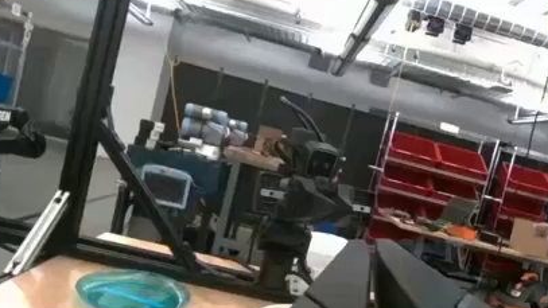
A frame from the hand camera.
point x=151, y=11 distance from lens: 485.0 cm
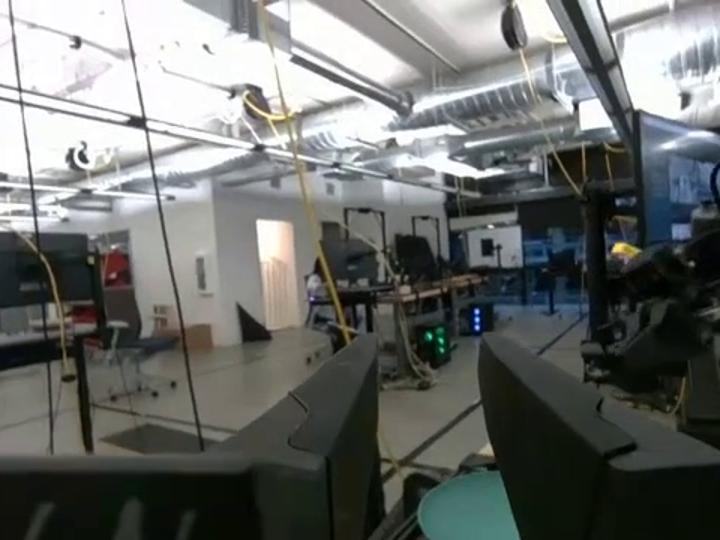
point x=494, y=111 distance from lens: 458.0 cm
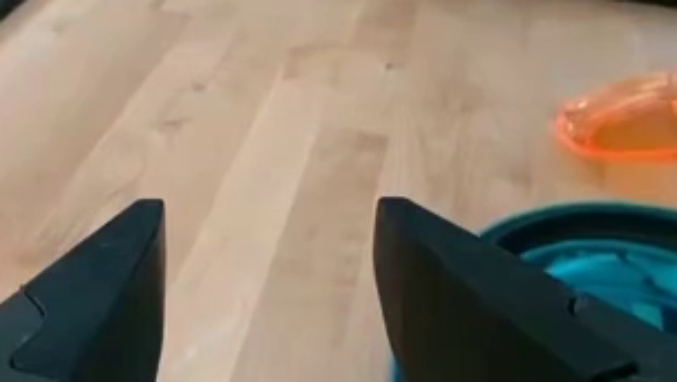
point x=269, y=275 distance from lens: 40.8 cm
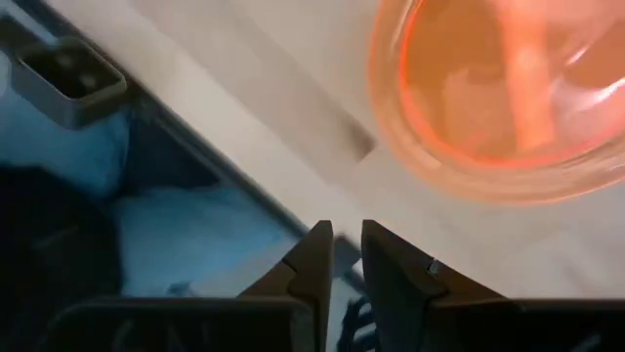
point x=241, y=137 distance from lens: 22.4 cm
